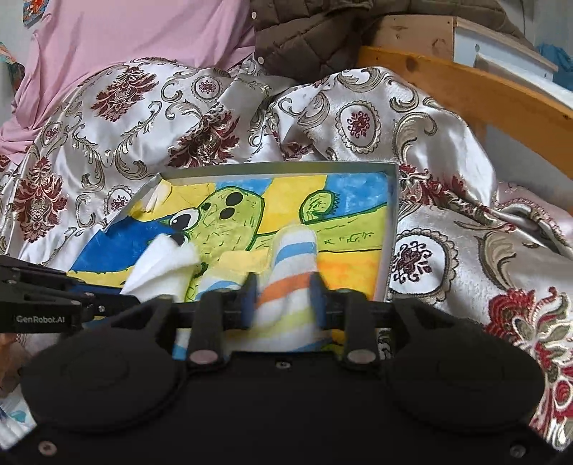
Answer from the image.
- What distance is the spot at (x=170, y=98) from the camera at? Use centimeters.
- 40.2 cm
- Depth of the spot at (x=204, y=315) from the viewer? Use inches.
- 2.9 in
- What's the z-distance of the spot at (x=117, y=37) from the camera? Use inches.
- 19.9 in
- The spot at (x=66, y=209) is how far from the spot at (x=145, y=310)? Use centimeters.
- 38.9 cm
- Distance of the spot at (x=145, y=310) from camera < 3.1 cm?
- no
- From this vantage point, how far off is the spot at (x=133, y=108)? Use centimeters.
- 37.6 cm
